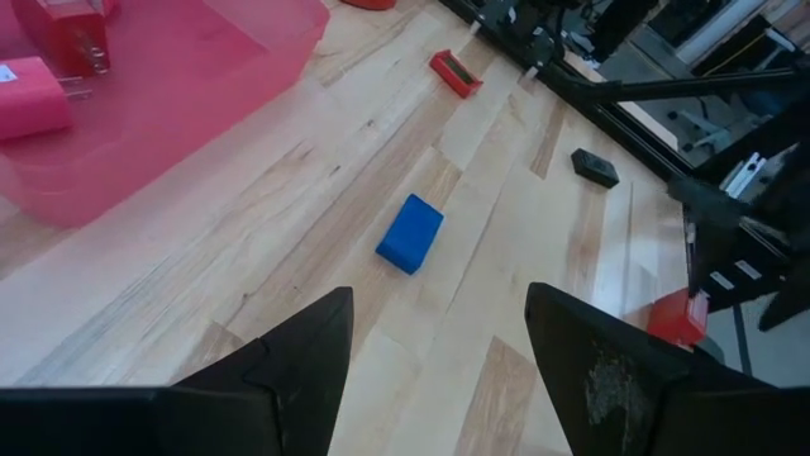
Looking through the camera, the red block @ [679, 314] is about 15.8 in away.
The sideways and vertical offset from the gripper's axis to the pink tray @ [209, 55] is 7.1 in to the left and 3.1 in up.
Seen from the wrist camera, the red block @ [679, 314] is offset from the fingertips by 10.1 in to the right.
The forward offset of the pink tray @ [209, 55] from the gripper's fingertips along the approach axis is 11.1 in.
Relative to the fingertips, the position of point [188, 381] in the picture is lower.
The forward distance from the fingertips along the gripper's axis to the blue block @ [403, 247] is 7.8 in.
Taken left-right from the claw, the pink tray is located 7.1 in to the left.
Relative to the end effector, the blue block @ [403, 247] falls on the left.
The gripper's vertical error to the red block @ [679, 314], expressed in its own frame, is 6.2 in down.
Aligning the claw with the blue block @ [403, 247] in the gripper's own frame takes 0.6 in to the left and 2.5 in down.
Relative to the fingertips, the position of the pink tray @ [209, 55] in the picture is higher.
